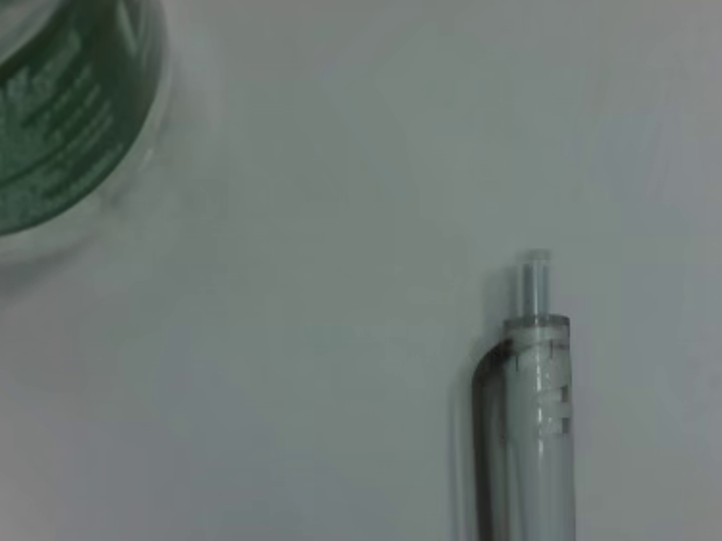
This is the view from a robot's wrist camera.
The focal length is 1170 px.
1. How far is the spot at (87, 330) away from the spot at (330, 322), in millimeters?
Just about 41 mm.
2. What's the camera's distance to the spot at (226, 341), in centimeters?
Maybe 19.9 cm.
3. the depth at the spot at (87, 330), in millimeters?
Looks like 198 mm.
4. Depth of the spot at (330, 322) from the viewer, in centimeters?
It's about 20.0 cm away.
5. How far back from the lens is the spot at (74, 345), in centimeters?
19.7 cm from the camera.
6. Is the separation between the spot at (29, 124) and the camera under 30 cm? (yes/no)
Yes.
